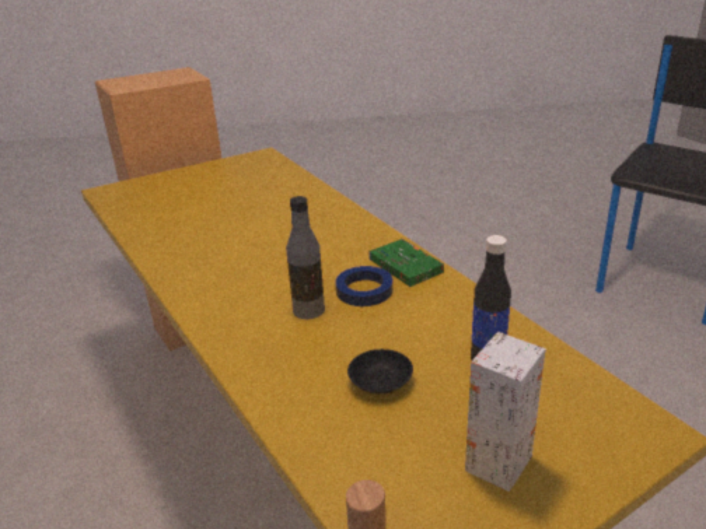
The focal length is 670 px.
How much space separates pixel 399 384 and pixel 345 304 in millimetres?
263

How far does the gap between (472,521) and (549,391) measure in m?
0.287

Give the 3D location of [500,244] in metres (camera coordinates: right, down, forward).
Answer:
(0.226, -0.031, 0.999)

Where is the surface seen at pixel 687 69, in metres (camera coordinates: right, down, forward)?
(1.168, -0.684, 2.220)

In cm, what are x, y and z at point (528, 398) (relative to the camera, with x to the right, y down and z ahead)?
(22.5, 17.1, 83.2)

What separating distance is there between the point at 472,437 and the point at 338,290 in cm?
49.4

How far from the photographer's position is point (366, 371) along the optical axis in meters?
1.109

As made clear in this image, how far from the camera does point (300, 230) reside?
1.176 metres

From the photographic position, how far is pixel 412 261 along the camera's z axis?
1.377 m

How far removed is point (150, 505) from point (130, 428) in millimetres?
296

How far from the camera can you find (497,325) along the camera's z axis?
1058 mm

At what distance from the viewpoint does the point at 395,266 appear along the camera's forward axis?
1.361 meters

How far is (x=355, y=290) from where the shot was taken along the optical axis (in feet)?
4.228

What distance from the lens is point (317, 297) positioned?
1239mm

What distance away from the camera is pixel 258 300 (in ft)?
4.331

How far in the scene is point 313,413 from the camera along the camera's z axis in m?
1.039
